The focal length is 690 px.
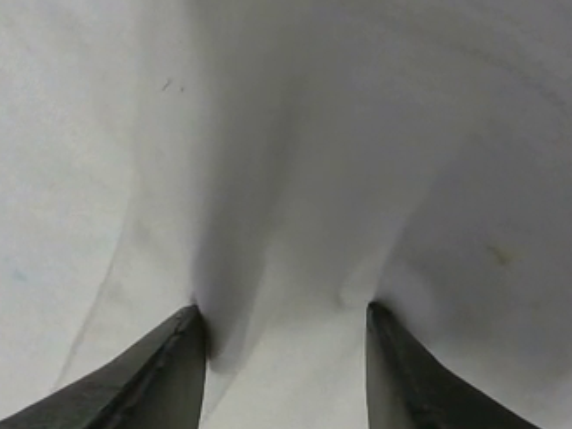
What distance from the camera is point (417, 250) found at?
0.437ft

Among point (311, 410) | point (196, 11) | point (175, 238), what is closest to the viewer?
point (196, 11)

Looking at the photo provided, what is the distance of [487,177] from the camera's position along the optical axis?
0.122 m

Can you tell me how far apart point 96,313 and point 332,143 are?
0.075 meters

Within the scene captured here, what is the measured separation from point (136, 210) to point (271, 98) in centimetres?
4.0

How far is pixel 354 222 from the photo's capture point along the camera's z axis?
0.436ft

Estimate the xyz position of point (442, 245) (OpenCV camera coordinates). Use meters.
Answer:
(0.030, 0.006, 0.131)

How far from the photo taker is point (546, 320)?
0.136 m

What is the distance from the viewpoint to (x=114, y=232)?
5.83 inches

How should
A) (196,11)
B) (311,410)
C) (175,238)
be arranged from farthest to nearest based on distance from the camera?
(311,410), (175,238), (196,11)

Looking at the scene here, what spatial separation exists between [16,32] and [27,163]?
0.094ft

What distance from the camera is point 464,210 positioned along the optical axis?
0.126 meters

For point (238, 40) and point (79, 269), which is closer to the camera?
point (238, 40)

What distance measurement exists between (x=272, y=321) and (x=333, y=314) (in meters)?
0.014

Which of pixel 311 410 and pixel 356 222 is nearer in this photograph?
pixel 356 222

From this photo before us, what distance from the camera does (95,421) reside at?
0.281ft

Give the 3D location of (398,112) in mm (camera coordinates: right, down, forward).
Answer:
(19, -18, 118)

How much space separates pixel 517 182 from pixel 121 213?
0.079 metres

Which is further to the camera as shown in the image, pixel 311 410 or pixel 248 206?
pixel 311 410

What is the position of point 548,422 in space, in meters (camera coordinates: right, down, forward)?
(0.060, 0.048, 0.153)

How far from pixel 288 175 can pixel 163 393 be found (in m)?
0.046

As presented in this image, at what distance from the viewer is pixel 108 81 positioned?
128 mm

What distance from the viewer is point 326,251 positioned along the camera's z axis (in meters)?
0.138
